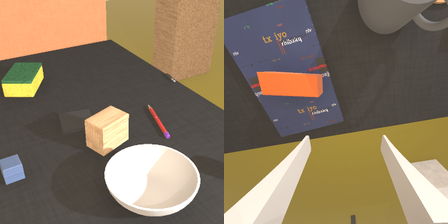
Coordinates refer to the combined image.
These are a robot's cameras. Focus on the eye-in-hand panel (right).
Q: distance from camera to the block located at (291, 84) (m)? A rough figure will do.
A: About 0.17 m.
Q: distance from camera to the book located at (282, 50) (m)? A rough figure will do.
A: About 0.19 m.
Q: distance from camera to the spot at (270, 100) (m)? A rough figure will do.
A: About 0.22 m.
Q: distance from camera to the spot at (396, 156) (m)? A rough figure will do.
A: About 0.07 m.
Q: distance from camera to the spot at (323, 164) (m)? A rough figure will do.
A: About 1.47 m.
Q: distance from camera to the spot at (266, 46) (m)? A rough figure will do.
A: About 0.19 m.
